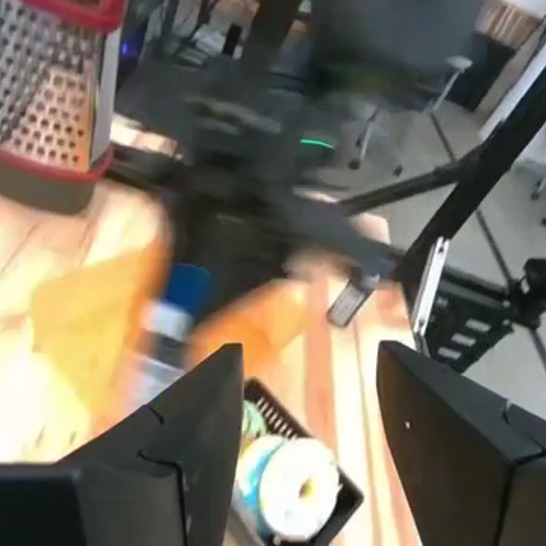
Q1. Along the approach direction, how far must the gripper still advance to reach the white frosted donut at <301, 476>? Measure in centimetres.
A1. 23.4 centimetres

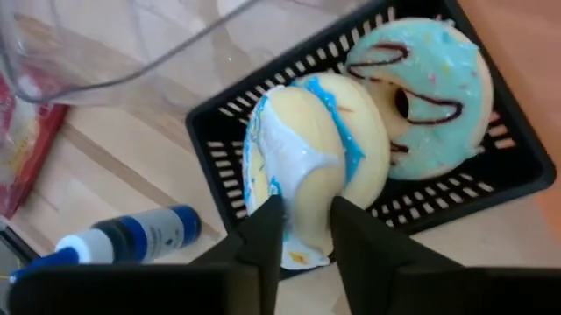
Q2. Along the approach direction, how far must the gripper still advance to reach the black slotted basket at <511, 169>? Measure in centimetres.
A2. 2.1 centimetres

